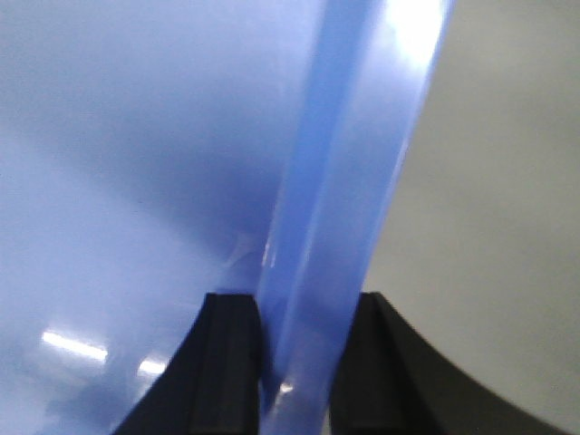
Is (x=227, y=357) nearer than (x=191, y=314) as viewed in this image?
Yes

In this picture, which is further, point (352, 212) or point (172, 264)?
point (172, 264)

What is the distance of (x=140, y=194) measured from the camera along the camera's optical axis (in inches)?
5.25

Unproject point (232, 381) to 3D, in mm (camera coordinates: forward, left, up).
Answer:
(77, 10, -30)

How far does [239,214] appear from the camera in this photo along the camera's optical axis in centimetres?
13.8

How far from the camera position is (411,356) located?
79 mm

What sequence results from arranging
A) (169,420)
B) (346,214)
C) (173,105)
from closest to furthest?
(169,420)
(346,214)
(173,105)

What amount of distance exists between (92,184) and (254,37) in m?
0.062

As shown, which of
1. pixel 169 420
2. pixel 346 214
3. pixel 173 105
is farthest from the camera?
pixel 173 105

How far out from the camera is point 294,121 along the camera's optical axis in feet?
0.415

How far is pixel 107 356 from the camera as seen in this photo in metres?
0.149

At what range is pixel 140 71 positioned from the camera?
12.1 cm

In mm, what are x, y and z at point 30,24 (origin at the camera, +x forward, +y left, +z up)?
(117, 67, 46)

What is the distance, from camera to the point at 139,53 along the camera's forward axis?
0.120 m

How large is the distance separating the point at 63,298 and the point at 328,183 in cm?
9.7

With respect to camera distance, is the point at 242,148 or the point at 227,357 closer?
the point at 227,357

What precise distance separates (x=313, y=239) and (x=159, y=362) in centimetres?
8.7

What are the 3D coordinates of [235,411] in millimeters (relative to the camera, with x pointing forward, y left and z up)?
(70, 8, -32)

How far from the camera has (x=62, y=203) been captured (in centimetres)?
13.2

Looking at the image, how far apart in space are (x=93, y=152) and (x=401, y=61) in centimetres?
9.0

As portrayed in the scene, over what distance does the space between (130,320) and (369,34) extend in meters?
0.112

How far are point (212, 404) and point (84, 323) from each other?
3.55 inches

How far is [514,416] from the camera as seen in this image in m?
0.062
